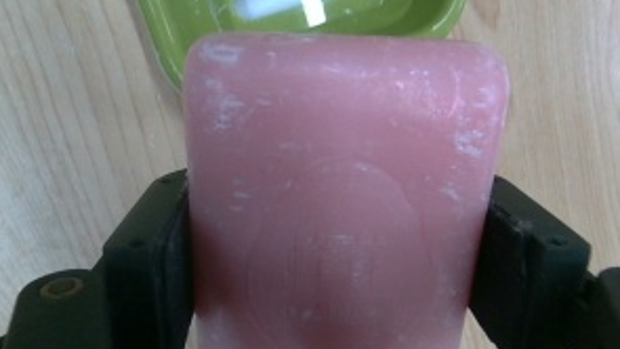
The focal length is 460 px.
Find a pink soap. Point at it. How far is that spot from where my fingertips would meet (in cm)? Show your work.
Where the fingertips would meet: pixel (335, 222), depth ≈ 11.2 cm
Pink soap: pixel (345, 125), depth ≈ 7.1 cm
Forward = object depth − fingertip depth = 7.1 − 11.2 = -4.1 cm
Right of the fingertips ≈ -0.2 cm
Down from the fingertips ≈ -1.8 cm
Straight-line distance = √(forward² + right² + down²) = √((-4.1)² + (-0.2)² + (-1.8)²) = 4.5 cm
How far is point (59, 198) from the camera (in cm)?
16.4
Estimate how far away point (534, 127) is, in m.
0.18
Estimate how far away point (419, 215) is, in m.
0.08
